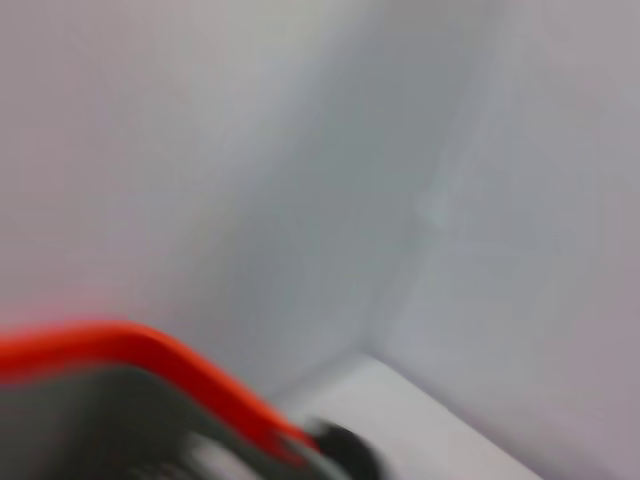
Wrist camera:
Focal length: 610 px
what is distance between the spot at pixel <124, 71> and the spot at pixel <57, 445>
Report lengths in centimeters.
22.1 centimeters
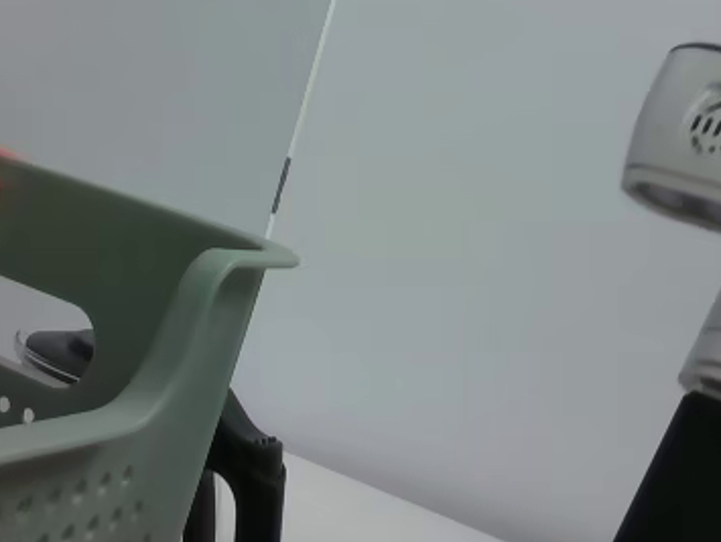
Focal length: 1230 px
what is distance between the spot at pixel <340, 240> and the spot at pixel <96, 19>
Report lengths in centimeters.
24.2 centimeters
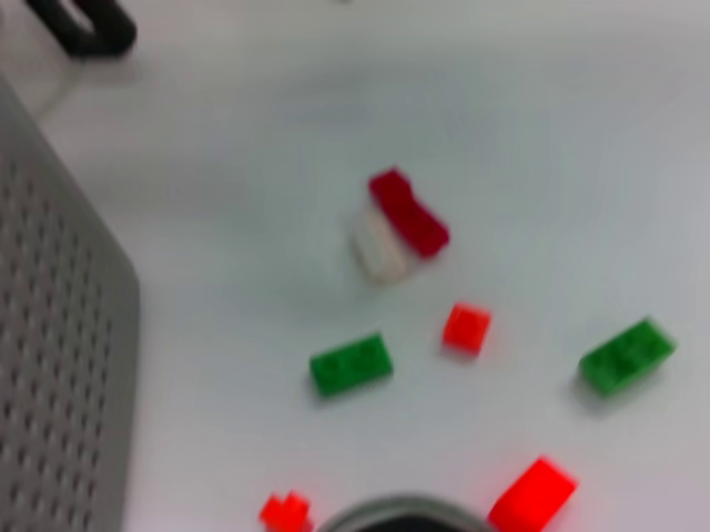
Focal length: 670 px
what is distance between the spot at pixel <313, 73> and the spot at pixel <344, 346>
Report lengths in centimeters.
17.2 centimeters
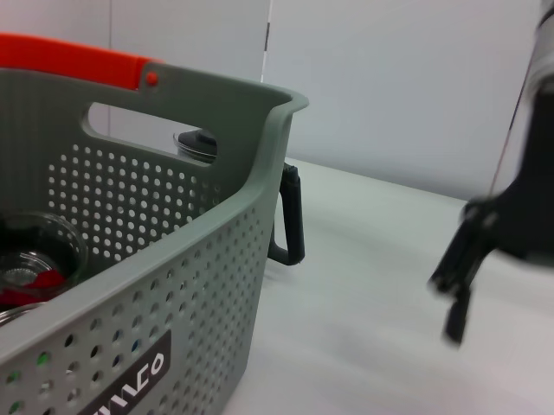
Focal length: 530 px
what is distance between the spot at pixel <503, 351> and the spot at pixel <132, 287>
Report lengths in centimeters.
36.6 centimeters
